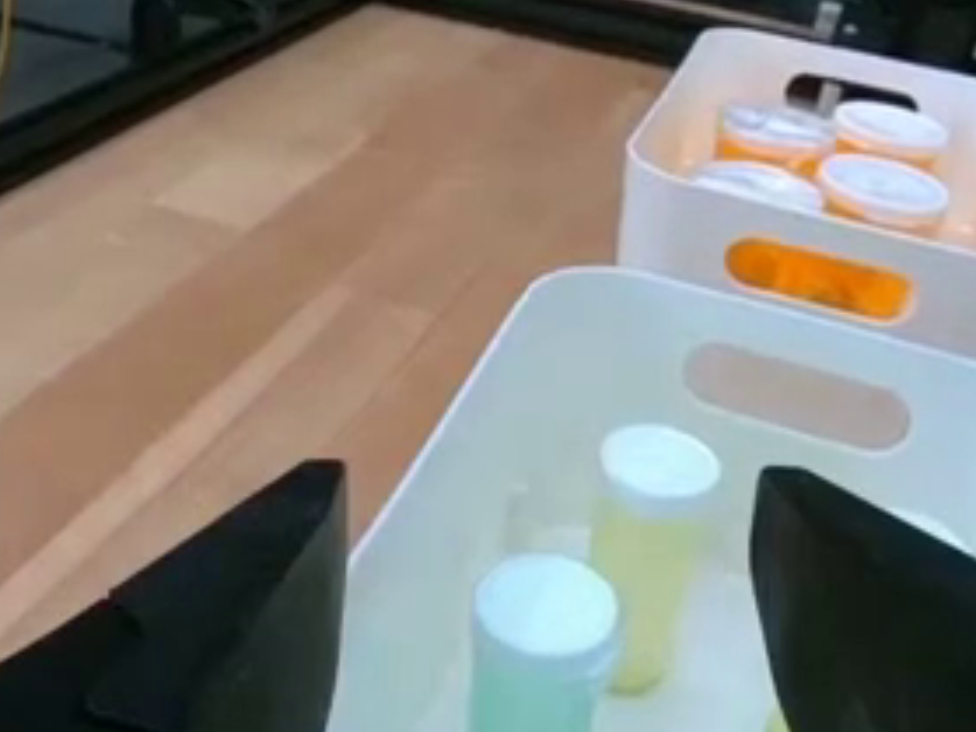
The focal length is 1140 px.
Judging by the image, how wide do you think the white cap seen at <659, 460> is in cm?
The white cap seen at <659, 460>: about 2.5 centimeters.
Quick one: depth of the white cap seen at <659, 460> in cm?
About 25.3 centimeters.
